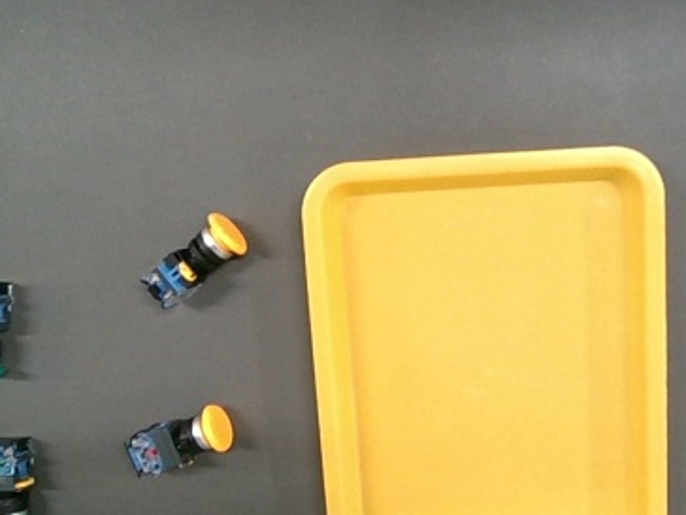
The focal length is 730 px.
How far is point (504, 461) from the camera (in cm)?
59.0
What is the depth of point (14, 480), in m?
0.59
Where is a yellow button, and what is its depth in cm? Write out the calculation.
Position in the image: (227, 232)
Edges: (209, 216), (245, 252)
Size in the image = √((245 − 209)² + (252 − 216)²) = 51 px
True size ≈ 3.8 cm
Depth = focal length × true size / size in the image = 730 × 3.8 / 51 = 54.4 cm
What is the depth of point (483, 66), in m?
0.55
